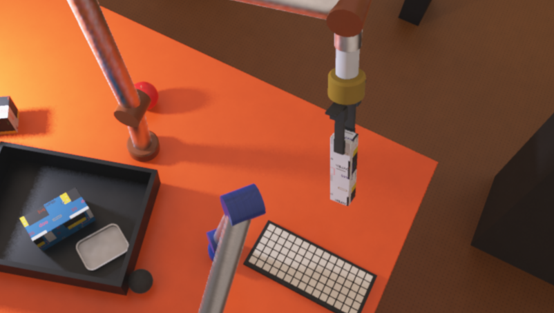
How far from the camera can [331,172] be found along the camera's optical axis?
1.210 meters

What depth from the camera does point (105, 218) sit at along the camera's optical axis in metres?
1.373

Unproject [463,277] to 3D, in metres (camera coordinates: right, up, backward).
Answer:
(0.675, -0.440, -2.002)

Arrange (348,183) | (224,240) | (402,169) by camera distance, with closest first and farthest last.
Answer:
1. (224,240)
2. (348,183)
3. (402,169)

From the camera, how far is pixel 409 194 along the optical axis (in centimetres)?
147.0

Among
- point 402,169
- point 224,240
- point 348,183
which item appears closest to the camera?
point 224,240

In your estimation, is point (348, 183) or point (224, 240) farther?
point (348, 183)

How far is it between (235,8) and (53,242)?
155.6 cm

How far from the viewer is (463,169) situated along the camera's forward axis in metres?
2.222

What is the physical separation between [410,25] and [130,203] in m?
1.709

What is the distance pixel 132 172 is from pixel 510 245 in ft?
4.361

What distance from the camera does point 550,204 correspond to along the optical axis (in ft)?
5.416

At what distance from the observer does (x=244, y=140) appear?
1513mm

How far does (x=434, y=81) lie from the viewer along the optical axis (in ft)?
7.962

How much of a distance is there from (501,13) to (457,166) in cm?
91.4

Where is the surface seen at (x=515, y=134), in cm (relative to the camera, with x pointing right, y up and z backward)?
(100.2, 9.1, -232.1)

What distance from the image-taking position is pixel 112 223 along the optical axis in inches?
53.90

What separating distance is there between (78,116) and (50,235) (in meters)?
0.372

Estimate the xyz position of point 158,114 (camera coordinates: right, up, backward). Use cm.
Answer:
(-32.9, 11.8, -153.5)

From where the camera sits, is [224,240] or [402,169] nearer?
[224,240]

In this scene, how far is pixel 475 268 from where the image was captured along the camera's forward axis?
2.022 metres

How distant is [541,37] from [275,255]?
1.942 metres
